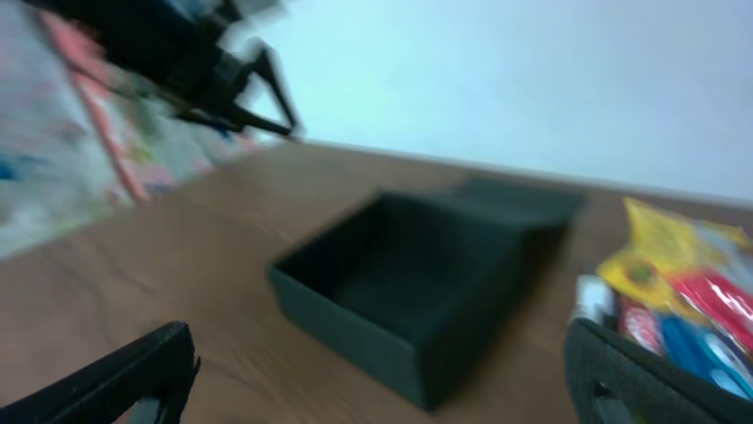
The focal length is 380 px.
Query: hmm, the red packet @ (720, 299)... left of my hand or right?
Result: right
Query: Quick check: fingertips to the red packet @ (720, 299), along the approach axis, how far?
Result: 18.2 cm
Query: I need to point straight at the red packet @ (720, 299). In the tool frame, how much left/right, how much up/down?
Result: 28.3 cm to the right and 12.4 cm down
